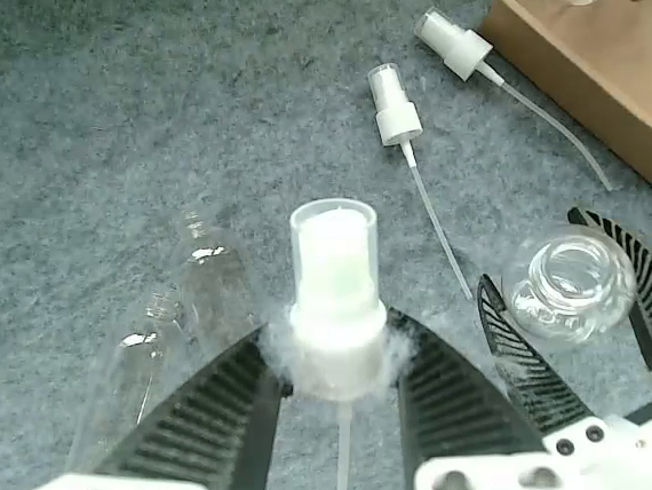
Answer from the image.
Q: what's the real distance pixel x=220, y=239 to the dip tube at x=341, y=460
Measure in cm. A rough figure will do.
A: approximately 14 centimeters
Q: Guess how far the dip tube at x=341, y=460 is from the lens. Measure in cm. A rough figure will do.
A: approximately 29 centimeters
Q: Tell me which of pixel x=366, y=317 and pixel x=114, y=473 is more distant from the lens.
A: pixel x=366, y=317
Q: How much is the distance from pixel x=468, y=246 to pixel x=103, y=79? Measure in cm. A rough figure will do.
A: approximately 23 centimeters
